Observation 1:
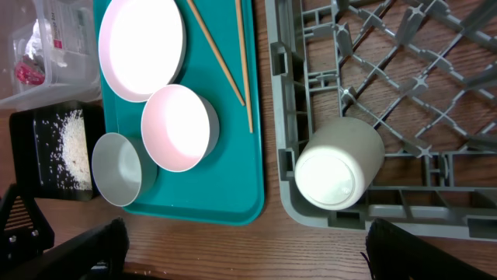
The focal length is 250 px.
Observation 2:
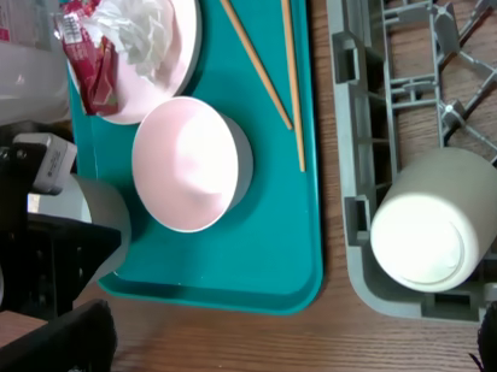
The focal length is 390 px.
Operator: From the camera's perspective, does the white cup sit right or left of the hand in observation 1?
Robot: Right
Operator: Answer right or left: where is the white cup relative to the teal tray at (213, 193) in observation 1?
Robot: Right
